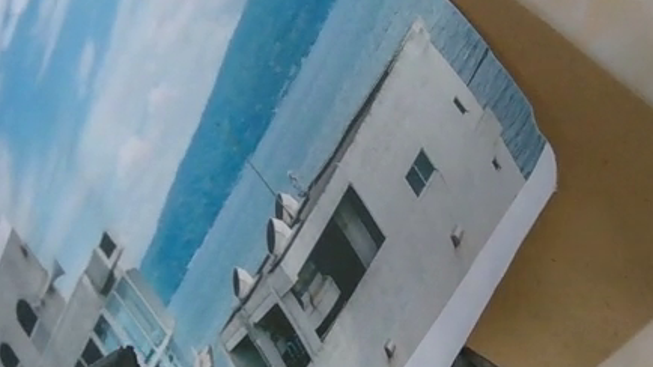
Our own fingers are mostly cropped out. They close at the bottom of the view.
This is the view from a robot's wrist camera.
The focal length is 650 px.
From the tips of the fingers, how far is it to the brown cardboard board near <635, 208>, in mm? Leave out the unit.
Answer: 92
